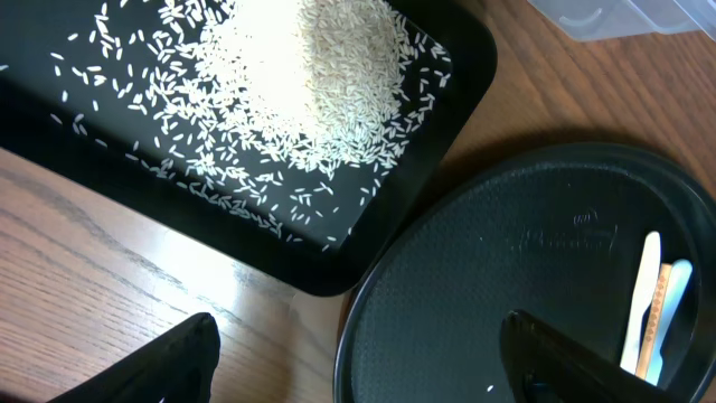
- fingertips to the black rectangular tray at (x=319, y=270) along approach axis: 13.3 centimeters
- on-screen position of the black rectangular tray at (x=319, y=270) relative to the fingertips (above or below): Above
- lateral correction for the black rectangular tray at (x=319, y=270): Left
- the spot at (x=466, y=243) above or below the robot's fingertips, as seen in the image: Above
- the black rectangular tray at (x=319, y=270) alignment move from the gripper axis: Left by 2.8 centimeters, down by 8.0 centimeters
